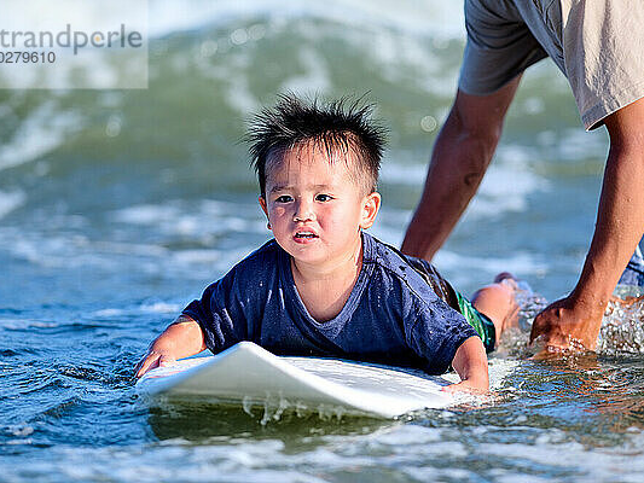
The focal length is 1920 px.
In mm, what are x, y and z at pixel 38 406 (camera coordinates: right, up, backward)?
(-711, -413, -4807)

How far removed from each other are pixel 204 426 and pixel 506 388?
1044 millimetres

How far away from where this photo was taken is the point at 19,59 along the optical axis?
21.6 metres

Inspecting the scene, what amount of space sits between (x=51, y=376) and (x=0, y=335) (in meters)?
1.36

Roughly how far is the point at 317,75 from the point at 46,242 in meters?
8.89

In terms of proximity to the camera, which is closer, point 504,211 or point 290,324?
point 290,324

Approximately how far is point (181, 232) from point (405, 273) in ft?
23.8

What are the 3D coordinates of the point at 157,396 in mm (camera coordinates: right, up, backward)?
(-388, -366, -4533)

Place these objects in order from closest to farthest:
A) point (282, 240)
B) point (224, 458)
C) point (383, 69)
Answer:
point (224, 458), point (282, 240), point (383, 69)

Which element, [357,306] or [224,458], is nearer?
[224,458]

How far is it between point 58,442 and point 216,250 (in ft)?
23.2

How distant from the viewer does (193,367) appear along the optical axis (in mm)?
4345

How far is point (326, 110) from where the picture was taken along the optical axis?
514cm

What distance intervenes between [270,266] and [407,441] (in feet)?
4.04

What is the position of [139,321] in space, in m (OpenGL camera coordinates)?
(-0.70, -0.31, -7.33)

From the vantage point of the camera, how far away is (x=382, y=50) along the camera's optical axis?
873 inches

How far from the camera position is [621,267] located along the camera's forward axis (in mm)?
5442

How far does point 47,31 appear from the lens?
26154 millimetres

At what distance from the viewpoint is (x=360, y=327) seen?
5.21 meters

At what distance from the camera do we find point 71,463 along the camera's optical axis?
3955 millimetres

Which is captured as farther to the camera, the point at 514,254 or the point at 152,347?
the point at 514,254

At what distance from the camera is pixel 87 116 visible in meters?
19.1

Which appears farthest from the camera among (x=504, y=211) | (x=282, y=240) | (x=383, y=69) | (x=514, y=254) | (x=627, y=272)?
(x=383, y=69)
